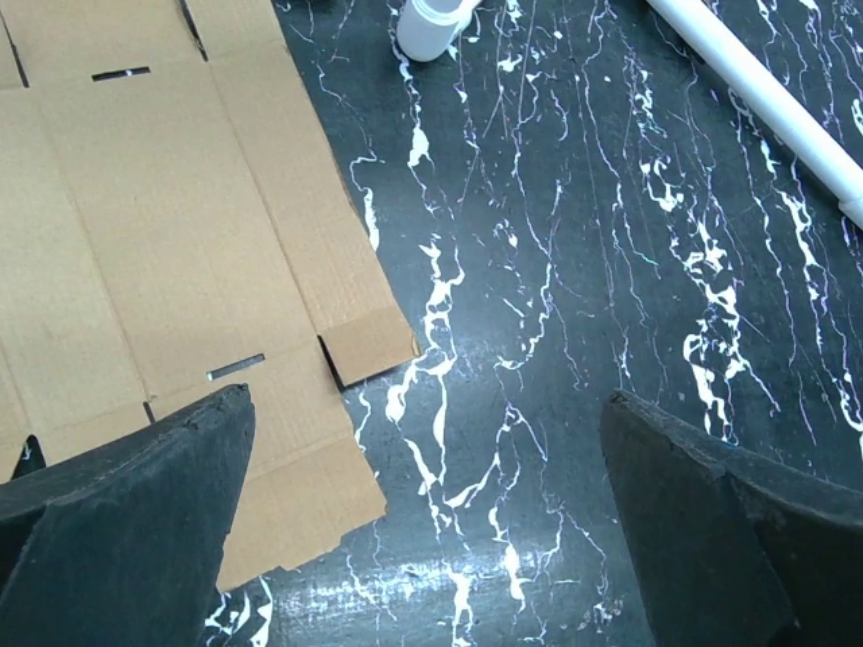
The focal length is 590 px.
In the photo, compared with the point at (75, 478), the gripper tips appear higher.
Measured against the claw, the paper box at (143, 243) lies left.
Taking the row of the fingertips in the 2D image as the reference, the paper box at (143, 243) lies above it.
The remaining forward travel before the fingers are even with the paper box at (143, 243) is 147mm.
